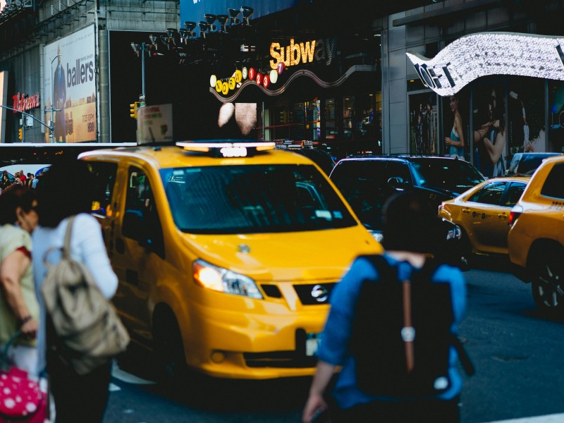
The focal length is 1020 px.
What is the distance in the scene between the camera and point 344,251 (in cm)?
730

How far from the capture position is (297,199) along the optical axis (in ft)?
26.7

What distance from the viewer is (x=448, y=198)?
1816 centimetres

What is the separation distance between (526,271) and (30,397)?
7.92 metres

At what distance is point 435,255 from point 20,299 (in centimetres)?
214

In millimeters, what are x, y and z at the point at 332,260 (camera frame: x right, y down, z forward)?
(350, 340, 7109)

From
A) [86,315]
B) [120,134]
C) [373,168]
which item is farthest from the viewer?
[120,134]

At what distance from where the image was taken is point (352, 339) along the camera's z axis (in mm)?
3495

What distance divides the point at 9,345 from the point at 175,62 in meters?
49.1

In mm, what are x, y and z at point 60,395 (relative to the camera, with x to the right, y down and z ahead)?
(-1031, 858, 4783)

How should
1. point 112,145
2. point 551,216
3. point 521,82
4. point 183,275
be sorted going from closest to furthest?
point 183,275 → point 551,216 → point 521,82 → point 112,145

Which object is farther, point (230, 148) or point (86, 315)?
point (230, 148)

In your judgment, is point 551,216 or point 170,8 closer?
point 551,216

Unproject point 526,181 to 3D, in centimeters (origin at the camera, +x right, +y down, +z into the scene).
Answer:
(364, -45, 1522)

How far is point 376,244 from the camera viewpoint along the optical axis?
7.56 m

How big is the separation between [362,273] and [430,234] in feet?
0.99

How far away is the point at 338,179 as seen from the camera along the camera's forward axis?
19.2 metres

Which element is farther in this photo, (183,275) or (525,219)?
(525,219)

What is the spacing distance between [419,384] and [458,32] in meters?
27.9

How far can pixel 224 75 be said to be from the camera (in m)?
46.2

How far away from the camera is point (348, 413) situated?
3.52m

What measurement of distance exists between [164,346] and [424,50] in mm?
25861

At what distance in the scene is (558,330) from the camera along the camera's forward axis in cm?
1004
